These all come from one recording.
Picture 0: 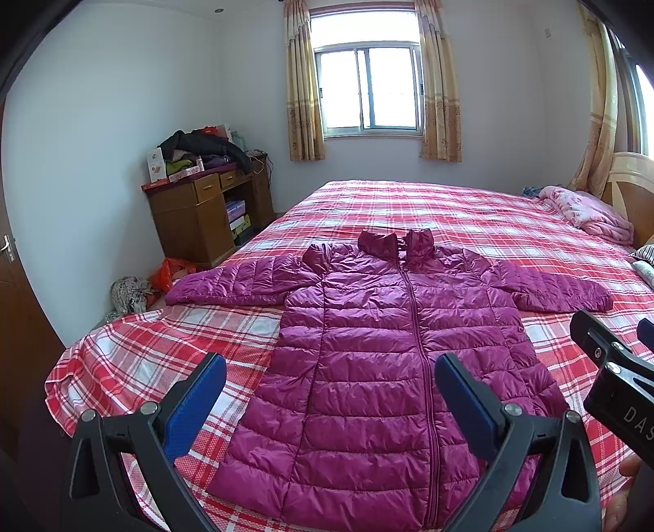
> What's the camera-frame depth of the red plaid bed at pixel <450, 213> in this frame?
0.9 meters
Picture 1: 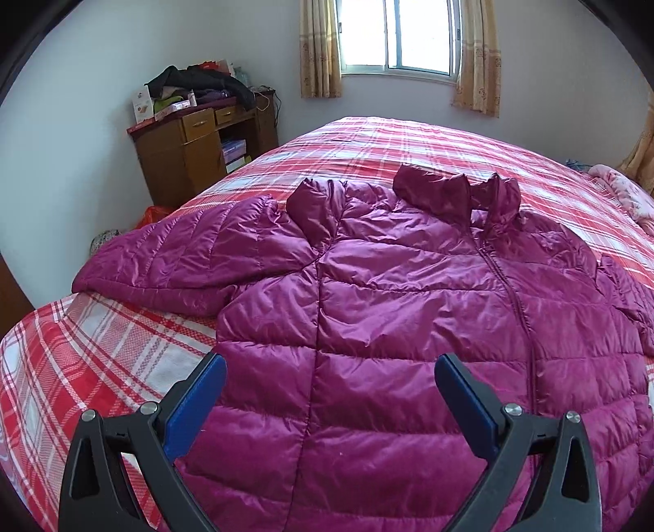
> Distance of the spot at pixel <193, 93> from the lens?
1.1 meters
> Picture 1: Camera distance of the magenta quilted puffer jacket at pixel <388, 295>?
0.2 meters
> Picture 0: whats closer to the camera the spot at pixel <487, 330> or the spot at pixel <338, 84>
the spot at pixel <487, 330>
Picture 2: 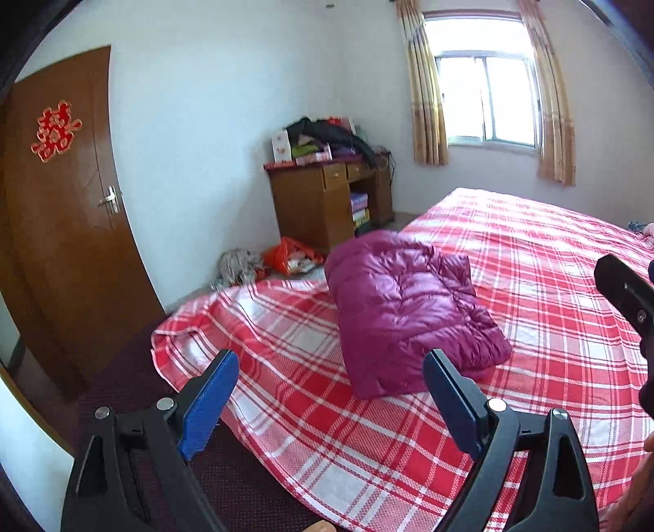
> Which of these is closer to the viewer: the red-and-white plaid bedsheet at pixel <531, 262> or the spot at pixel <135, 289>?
the red-and-white plaid bedsheet at pixel <531, 262>
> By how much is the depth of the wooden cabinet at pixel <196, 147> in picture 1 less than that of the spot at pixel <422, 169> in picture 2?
1.0 meters
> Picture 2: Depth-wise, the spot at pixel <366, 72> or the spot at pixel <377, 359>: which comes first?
the spot at pixel <377, 359>
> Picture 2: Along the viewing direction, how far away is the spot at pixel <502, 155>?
1.6 meters
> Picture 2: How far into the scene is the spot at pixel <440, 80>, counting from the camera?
1.7 meters
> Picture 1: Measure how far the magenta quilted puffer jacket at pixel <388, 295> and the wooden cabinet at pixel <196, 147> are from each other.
1.6 meters
